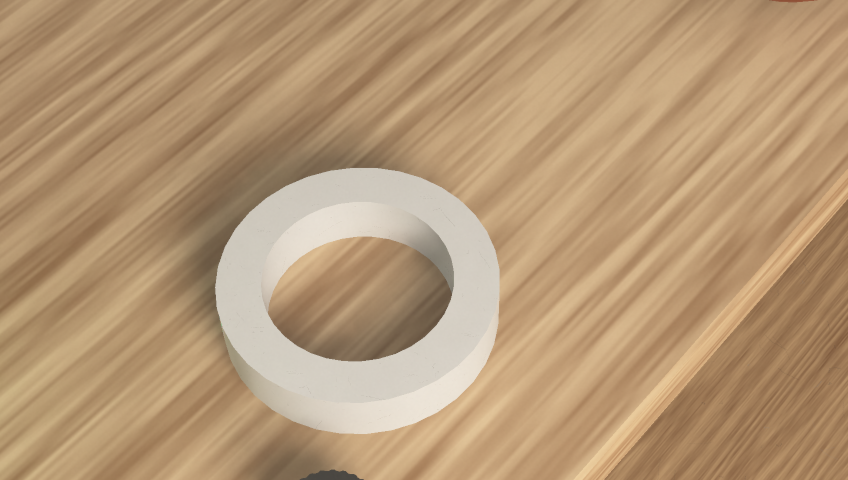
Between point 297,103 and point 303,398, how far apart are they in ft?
0.55

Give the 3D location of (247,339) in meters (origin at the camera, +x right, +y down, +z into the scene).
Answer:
(-0.067, 0.038, 0.552)

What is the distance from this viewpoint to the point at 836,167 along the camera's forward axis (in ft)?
2.05

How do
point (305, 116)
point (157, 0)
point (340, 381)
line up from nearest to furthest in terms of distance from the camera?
1. point (340, 381)
2. point (305, 116)
3. point (157, 0)

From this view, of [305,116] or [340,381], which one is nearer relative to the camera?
[340,381]

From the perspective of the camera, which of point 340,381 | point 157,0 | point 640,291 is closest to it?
point 340,381

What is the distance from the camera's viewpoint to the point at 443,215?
58.5 cm

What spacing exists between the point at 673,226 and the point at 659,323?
0.05 m

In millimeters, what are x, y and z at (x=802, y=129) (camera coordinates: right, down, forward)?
(167, -49, 639)

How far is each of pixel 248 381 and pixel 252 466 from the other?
3.4cm

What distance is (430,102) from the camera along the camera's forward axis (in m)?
0.65

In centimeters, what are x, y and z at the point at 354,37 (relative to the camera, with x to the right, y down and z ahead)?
(-3.3, -9.5, 67.7)

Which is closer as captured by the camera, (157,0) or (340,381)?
(340,381)

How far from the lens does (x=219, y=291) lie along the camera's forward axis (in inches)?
22.24

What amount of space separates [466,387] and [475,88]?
0.16 meters

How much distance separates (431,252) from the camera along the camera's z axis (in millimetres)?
595

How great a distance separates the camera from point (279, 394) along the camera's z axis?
1.790 ft

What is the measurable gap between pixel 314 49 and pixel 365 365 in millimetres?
190

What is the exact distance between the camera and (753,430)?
1268mm

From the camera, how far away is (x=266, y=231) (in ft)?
1.91

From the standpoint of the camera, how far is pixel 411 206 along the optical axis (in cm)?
58.8

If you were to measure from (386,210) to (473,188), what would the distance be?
0.05m

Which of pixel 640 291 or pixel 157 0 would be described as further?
pixel 157 0
